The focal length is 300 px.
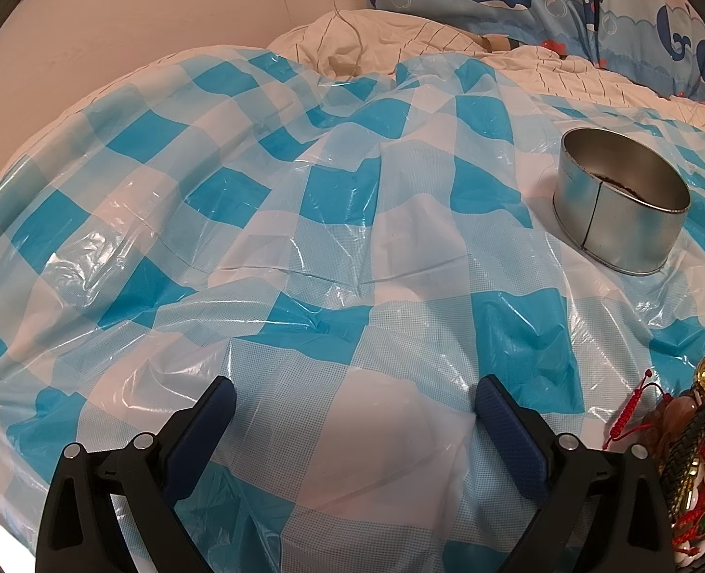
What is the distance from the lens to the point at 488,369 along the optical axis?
10.4cm

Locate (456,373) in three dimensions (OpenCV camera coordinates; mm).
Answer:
(40, 34, 107)

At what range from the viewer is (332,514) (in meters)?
0.065

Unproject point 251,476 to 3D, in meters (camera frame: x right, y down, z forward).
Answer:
(-0.034, 0.063, 0.080)

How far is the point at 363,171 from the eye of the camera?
19.1 cm

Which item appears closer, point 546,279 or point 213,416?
point 213,416

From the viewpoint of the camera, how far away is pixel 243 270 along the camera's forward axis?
0.165m

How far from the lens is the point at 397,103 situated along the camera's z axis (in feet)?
0.782

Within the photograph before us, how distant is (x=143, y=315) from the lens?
0.426ft

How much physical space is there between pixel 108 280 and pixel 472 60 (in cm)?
41.6

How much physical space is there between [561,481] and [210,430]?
0.334 feet

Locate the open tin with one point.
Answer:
(618, 208)

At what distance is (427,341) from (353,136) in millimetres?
174

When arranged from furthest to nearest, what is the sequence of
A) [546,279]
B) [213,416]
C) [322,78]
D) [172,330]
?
[322,78]
[172,330]
[546,279]
[213,416]

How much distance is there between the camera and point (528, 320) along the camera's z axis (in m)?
0.101

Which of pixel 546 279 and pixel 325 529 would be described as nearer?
pixel 325 529

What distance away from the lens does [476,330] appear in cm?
11.1

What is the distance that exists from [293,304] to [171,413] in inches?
3.27
